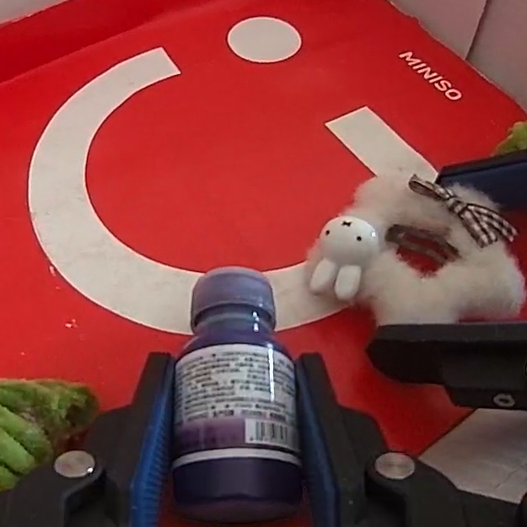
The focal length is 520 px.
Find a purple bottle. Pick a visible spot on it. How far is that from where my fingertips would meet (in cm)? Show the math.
Where the fingertips would meet: at (234, 371), depth ~ 13.1 cm
Purple bottle: at (235, 405), depth ~ 9.7 cm
Forward = object depth - fingertip depth = 9.7 - 13.1 = -3.4 cm
Right of the fingertips ~ 0.0 cm
Down from the fingertips ~ -0.2 cm
Distance = sqrt(forward**2 + right**2 + down**2) = sqrt((-3.4)**2 + 0.0**2 + (-0.2)**2) = 3.4 cm
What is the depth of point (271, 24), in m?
0.214
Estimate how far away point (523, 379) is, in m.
0.093
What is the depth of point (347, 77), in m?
0.197
